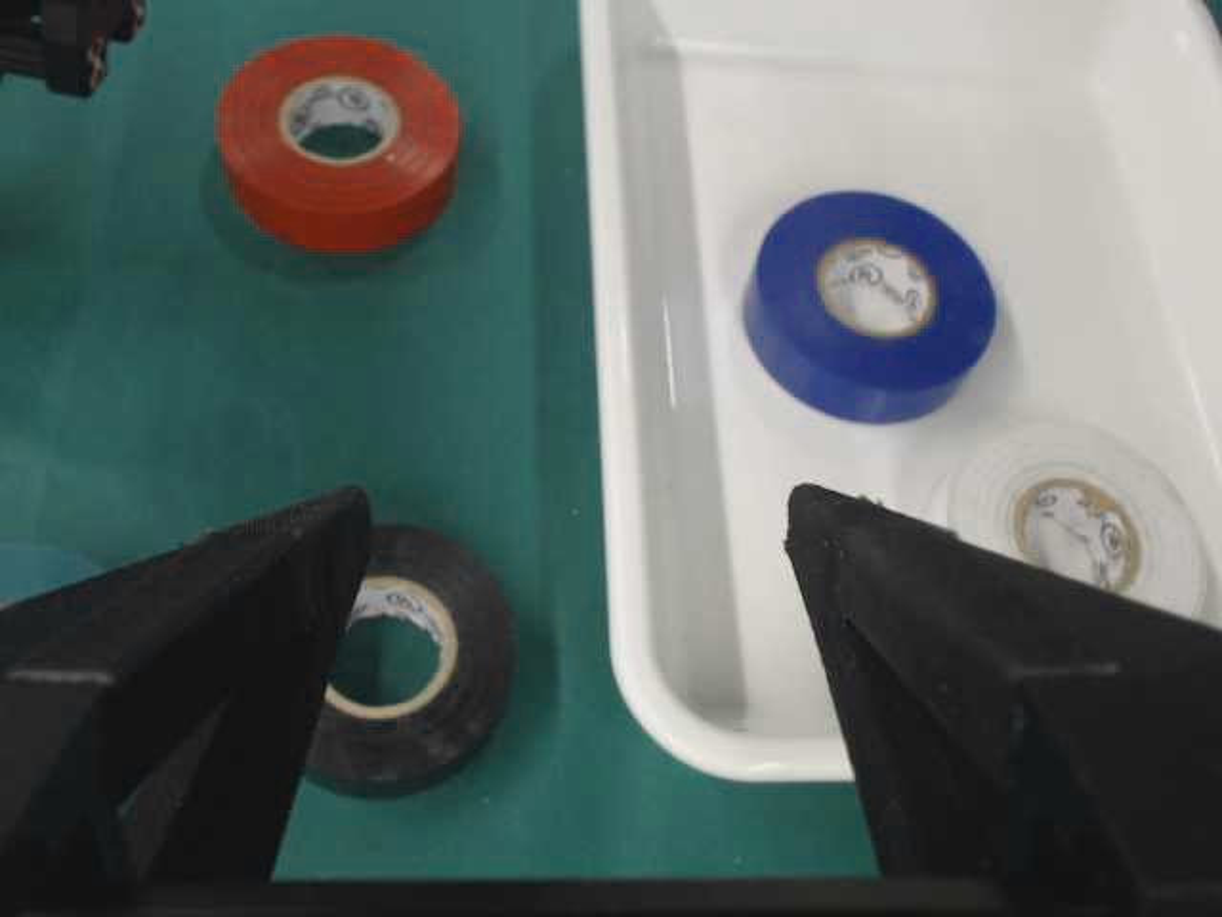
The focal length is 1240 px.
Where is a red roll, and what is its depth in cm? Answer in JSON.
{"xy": [375, 199], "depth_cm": 35.9}
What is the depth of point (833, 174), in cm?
41.1
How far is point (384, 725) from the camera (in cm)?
28.8
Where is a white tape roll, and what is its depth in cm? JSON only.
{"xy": [1058, 497], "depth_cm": 34.3}
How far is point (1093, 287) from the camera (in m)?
0.405
